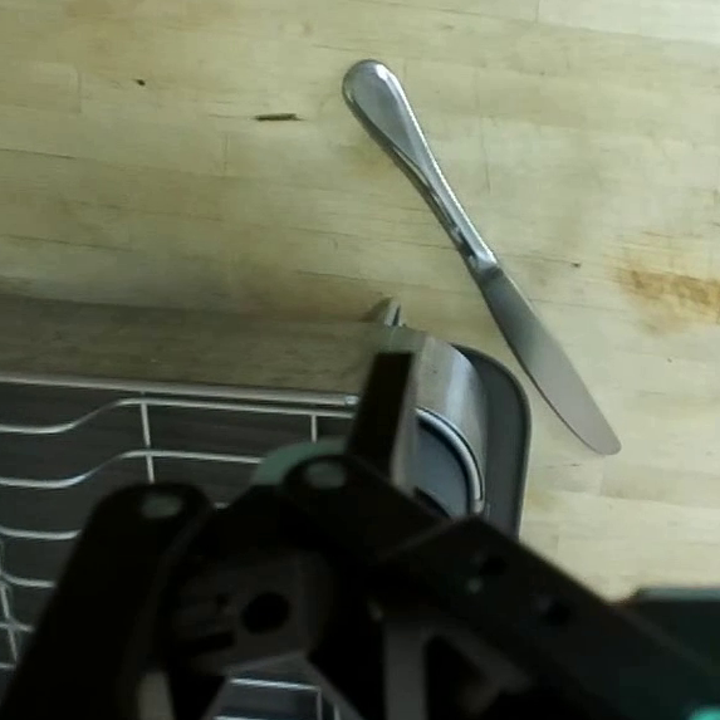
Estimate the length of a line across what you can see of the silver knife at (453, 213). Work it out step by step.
True size ≈ 24.8 cm
Opposite edges: (355, 66), (613, 452)
Apparent size = sqrt((613 - 355)^2 + (452 - 66)^2) = 464 px
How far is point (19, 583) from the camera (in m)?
0.462
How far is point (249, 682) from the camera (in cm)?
52.4
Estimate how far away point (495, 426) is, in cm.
45.1
